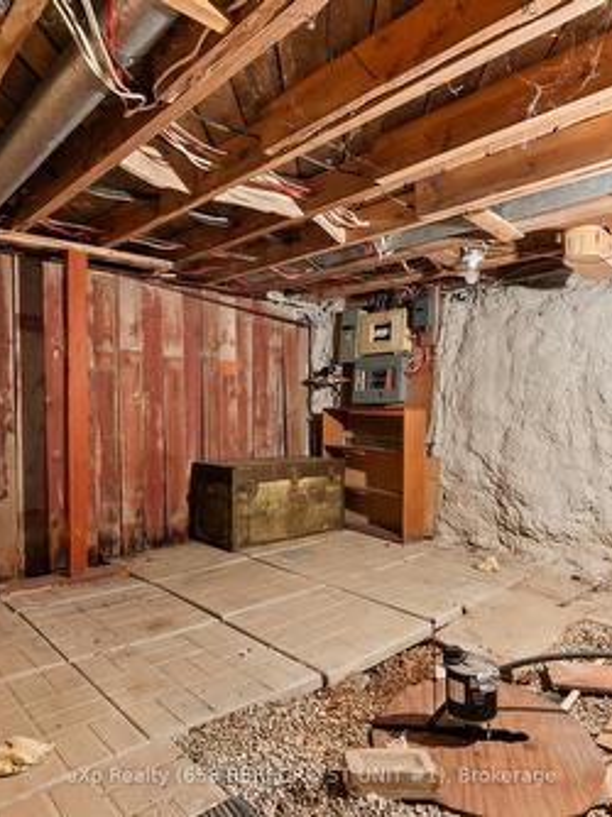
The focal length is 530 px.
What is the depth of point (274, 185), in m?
2.330
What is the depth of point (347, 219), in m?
2.694
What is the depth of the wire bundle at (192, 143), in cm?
202.0
